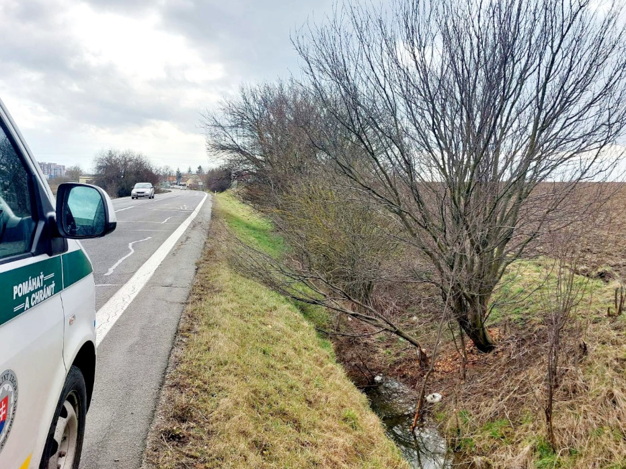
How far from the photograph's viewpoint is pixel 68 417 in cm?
204

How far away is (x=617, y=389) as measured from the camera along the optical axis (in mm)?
5628

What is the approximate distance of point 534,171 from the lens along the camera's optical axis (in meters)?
6.91

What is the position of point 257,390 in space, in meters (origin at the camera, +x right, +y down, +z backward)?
(-0.63, 1.77, -4.79)

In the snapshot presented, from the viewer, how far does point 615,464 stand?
16.3 ft

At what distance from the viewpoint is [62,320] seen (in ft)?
6.28

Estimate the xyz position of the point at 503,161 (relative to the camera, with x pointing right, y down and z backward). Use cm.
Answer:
(315, -120, -706)

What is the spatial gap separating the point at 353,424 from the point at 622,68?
6.48 m

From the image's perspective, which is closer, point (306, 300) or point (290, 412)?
point (290, 412)

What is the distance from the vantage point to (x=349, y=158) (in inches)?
347

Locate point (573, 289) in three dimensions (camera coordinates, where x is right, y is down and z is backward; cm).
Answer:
(346, 74, -570)

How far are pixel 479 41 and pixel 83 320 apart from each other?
6.79 m

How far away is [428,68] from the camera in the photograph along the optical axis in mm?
7073

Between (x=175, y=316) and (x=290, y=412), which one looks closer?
(x=290, y=412)

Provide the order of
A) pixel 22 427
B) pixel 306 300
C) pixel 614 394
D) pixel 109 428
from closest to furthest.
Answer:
1. pixel 22 427
2. pixel 109 428
3. pixel 614 394
4. pixel 306 300

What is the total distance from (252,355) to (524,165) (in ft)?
16.8

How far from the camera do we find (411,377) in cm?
823

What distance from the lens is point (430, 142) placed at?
7524 millimetres

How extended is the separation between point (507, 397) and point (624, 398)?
1451 mm

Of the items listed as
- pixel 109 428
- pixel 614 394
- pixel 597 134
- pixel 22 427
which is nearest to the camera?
pixel 22 427

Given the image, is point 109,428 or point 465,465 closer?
point 109,428

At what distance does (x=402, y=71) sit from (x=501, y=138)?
200cm

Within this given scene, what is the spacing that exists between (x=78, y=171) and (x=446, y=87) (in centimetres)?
4421
